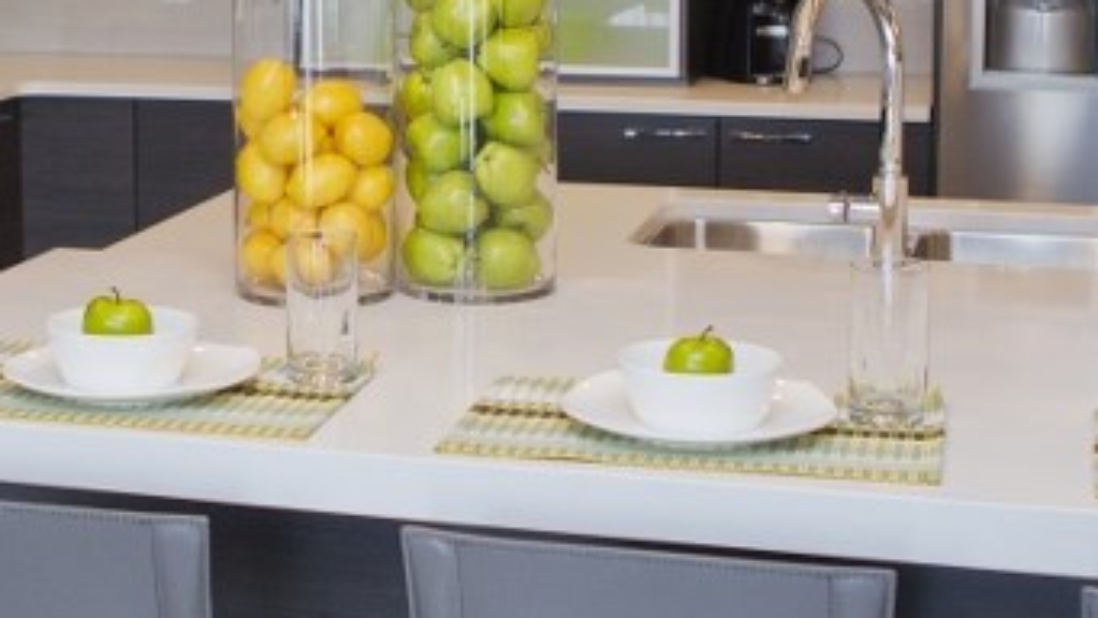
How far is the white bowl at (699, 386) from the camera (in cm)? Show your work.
Edges: (621, 380), (778, 380)
Actual size ~ 15.1 cm
Size in the image = 778 - 621 = 157 px
Focal length ~ 2530 px
Depth = focal length * actual size / size in the image = 2530 * 15.1 / 157 = 243.3 cm
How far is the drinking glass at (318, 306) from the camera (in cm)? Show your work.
Edges: (321, 223), (323, 392)
Actual size ~ 18.0 cm
Size in the image = sqrt((323 - 321)**2 + (392 - 223)**2) = 169 px
Depth = focal length * actual size / size in the image = 2530 * 18.0 / 169 = 269.5 cm
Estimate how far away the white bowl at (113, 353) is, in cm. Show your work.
Edges: (47, 348), (195, 348)
Actual size ~ 15.5 cm
Size in the image = 195 - 47 = 148 px
Depth = focal length * actual size / size in the image = 2530 * 15.5 / 148 = 265.0 cm
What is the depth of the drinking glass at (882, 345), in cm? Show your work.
Edges: (885, 262), (885, 430)
Actual size ~ 16.6 cm
Size in the image = 430 - 262 = 168 px
Depth = focal length * actual size / size in the image = 2530 * 16.6 / 168 = 250.0 cm
